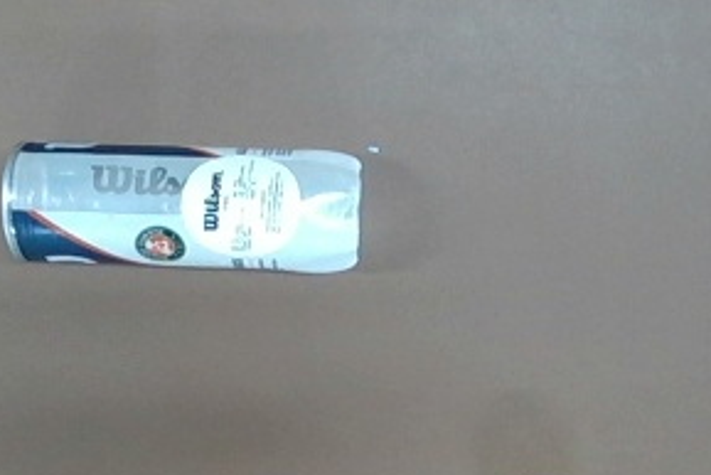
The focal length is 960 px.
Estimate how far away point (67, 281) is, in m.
0.641
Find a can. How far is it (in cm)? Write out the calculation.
Position in the image: (82, 205)
Opposite edges: (2, 200), (356, 212)
Span in the image = √((356 - 2)² + (212 - 200)²) = 354 px
True span ≈ 20.9 cm
Depth = focal length · true span / span in the image = 960 · 20.9 / 354 = 56.7 cm
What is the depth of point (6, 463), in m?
0.664
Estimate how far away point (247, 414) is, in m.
0.652
